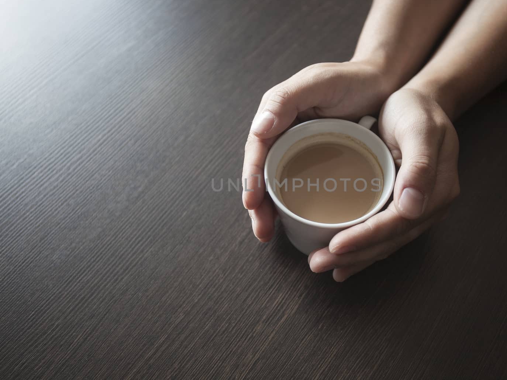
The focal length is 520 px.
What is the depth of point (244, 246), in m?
0.373
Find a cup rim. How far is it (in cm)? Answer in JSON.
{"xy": [344, 224], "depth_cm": 31.9}
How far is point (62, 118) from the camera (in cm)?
42.3
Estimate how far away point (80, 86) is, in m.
0.437
